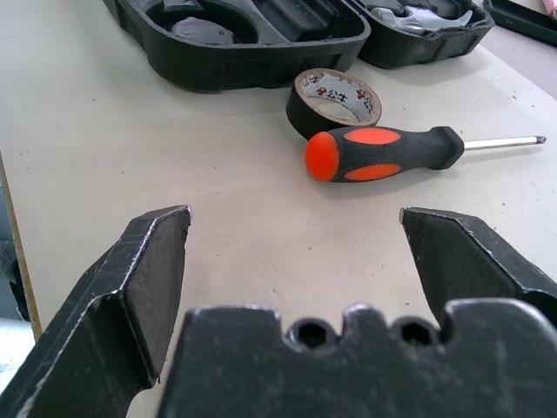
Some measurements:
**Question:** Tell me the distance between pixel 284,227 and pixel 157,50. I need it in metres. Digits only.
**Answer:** 0.105

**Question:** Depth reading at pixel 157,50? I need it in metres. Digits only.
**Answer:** 0.165

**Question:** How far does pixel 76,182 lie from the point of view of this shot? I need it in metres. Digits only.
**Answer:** 0.135

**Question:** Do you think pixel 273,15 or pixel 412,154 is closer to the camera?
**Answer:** pixel 412,154

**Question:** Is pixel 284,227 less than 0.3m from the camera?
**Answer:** yes

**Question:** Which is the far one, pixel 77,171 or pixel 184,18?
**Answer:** pixel 184,18

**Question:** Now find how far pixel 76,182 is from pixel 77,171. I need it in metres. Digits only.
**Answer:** 0.005

